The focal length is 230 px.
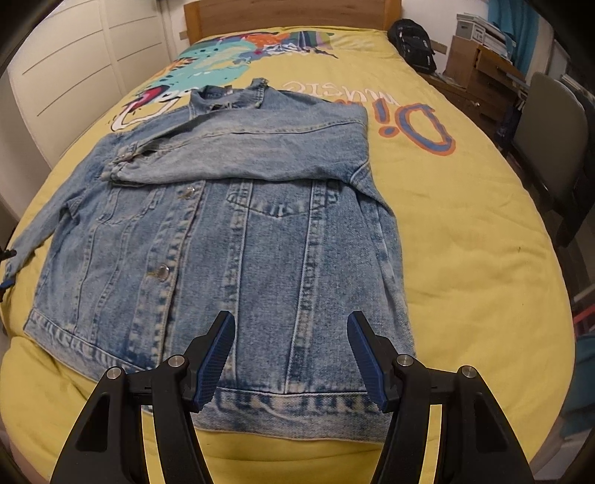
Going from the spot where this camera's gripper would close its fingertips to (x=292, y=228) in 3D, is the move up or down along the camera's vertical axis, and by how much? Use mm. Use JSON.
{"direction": "up", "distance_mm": 60}

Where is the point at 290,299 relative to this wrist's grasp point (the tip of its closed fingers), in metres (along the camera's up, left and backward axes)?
(-0.001, 0.004, -0.056)

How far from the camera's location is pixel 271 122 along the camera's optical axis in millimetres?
325

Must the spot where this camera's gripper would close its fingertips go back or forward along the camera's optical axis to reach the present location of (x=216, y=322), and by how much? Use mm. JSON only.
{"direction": "back", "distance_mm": 28}

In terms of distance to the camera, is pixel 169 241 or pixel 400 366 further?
pixel 169 241

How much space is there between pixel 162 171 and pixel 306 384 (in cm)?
31.6

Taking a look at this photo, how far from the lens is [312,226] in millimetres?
218

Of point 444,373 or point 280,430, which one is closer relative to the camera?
point 444,373

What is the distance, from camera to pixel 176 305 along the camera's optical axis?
182mm

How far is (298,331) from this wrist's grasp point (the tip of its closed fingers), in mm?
49

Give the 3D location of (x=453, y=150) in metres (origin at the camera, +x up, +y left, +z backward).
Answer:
(0.181, -0.282, -0.305)

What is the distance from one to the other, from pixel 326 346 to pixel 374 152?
0.841 ft

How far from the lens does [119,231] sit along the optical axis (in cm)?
22.9

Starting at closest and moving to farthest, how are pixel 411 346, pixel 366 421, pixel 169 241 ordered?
1. pixel 366 421
2. pixel 411 346
3. pixel 169 241

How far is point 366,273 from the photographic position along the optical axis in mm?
176

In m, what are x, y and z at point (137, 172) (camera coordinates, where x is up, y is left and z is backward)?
(0.125, 0.243, -0.280)

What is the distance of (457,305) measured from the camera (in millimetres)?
176

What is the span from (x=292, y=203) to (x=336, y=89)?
0.398m

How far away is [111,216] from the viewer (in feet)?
0.797

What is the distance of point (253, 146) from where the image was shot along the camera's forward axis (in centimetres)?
28.6

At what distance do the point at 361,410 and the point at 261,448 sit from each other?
85mm

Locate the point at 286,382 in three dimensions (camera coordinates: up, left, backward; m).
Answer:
(-0.096, 0.006, -0.153)

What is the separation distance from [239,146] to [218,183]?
0.246 feet

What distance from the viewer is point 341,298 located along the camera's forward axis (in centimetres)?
18.0

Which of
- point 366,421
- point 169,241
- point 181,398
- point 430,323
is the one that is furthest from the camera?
point 169,241

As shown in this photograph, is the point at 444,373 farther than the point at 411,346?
No

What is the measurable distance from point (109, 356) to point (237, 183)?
0.237 metres
